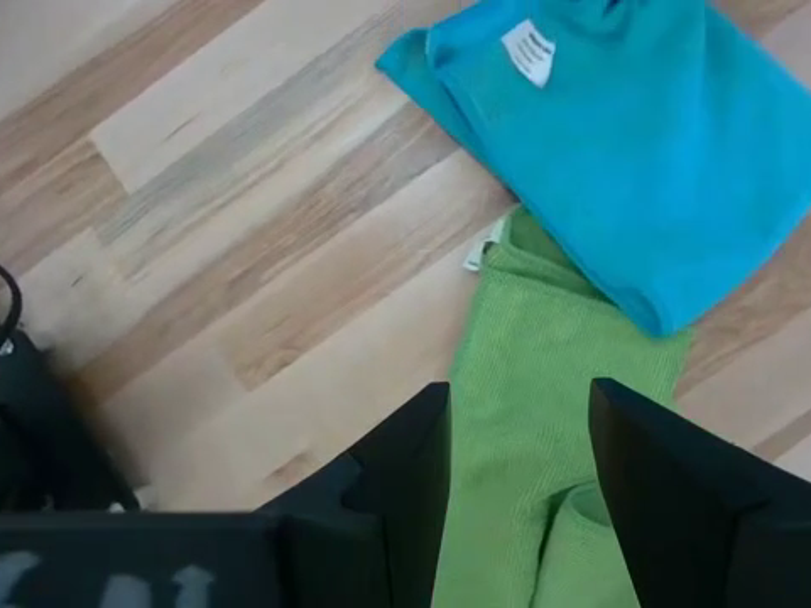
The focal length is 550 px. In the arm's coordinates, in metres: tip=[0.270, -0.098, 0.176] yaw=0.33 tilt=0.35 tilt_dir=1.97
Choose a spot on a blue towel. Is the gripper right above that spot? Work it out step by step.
Blue towel: at (647, 152)
Going straight down, the gripper lands at: (495, 348)
Gap right in the image ≈ 0.080 m
Gap up in the image ≈ 0.101 m
Image right, in the arm's axes = (cos(yaw), sin(yaw)) = (cos(0.33), sin(0.33)) = (0.946, 0.324)
Image up, in the arm's axes = (-sin(yaw), cos(yaw)) = (-0.324, 0.946)
Move = gap right × image right + gap up × image up = 0.080 × (0.946, 0.324) + 0.101 × (-0.324, 0.946) = (0.043, 0.121) m
Target = tip + move = (0.270, -0.098) + (0.043, 0.121) = (0.313, 0.023) m
Distance to move = √(0.043² + 0.121²) = 0.128 m
Lined up (within 0.02 m)? 0.128 ≥ 0.02, so no
